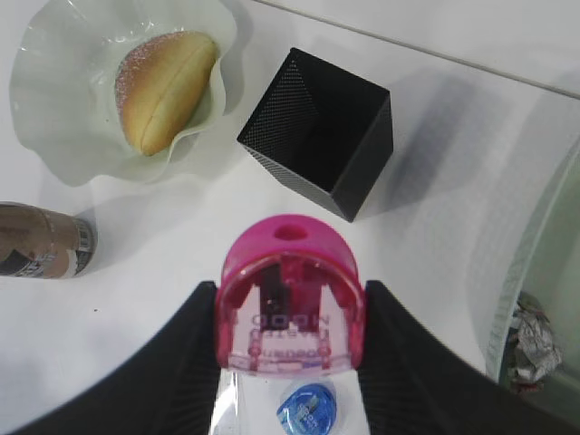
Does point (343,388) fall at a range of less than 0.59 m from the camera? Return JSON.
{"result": true}
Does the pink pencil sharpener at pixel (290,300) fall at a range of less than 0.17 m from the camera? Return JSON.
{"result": true}
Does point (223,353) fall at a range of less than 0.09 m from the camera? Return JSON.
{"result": false}
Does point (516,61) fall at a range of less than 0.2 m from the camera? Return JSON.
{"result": false}
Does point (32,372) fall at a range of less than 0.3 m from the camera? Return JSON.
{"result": false}
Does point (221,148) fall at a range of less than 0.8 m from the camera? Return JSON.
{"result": true}
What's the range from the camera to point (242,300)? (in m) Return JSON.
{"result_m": 0.102}
